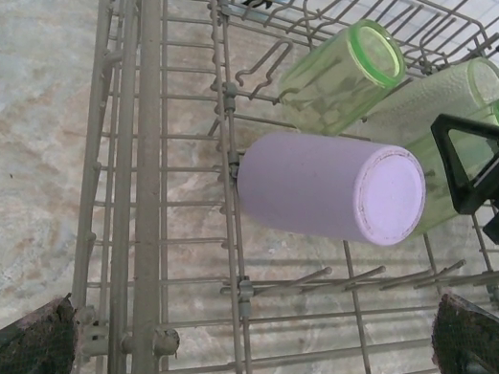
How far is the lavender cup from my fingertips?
142 millimetres

